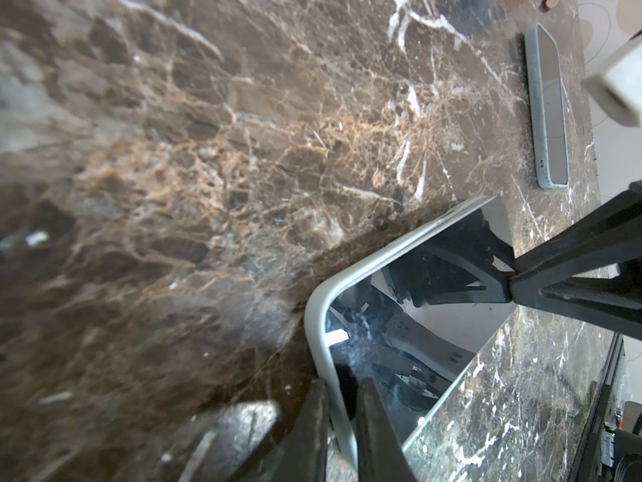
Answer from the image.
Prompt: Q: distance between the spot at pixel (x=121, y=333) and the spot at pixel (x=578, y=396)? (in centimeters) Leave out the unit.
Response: 44.8

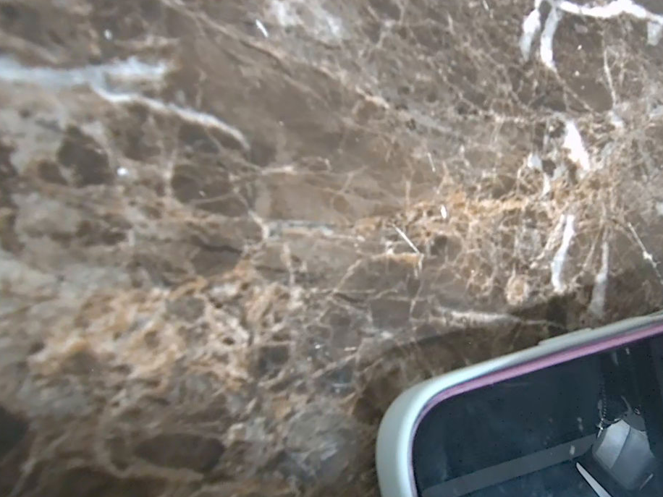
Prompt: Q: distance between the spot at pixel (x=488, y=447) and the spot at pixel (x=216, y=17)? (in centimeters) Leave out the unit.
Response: 10.1

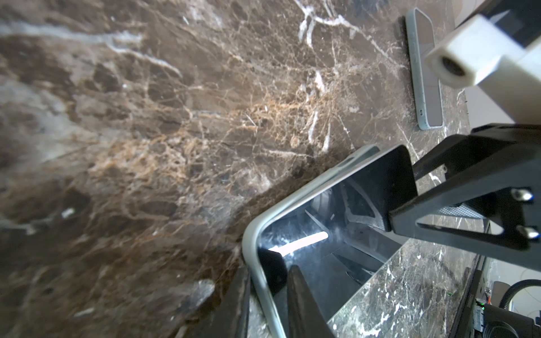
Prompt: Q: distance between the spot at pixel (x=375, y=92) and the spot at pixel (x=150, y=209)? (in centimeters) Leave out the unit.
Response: 21.4

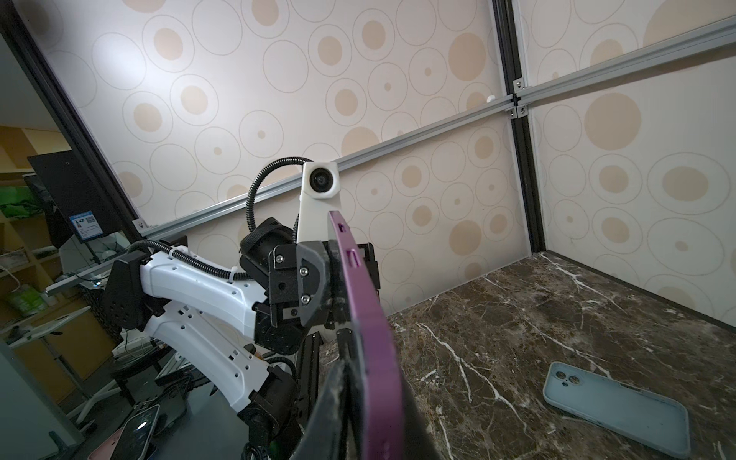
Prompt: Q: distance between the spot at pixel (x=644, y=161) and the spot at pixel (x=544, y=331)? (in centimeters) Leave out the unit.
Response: 35.1

